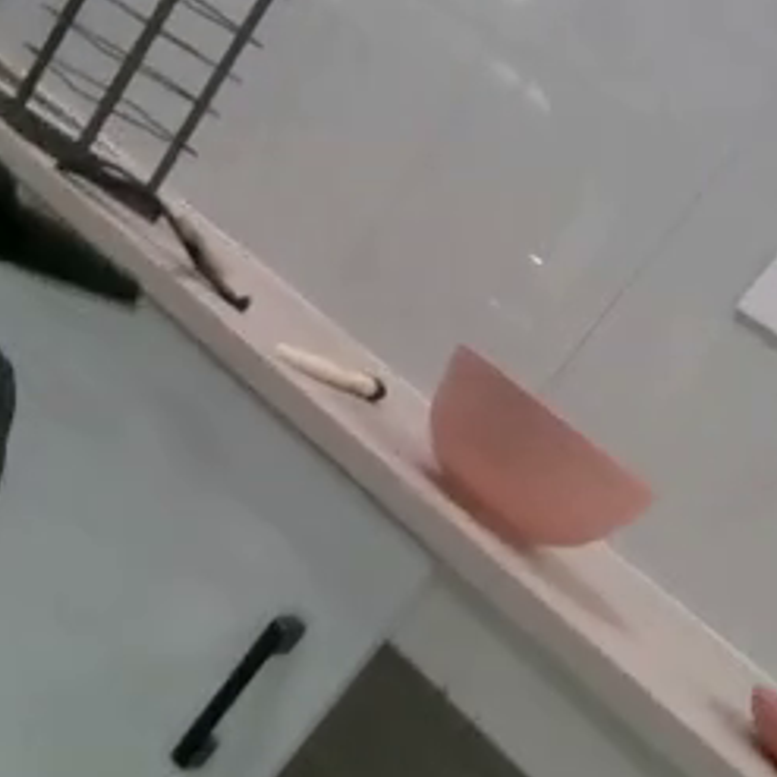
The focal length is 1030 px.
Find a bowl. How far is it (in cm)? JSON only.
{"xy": [526, 473], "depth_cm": 54.1}
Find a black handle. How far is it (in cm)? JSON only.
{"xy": [281, 630], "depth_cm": 52.5}
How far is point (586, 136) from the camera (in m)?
1.131
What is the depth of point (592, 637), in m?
0.465
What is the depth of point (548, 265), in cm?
112.8
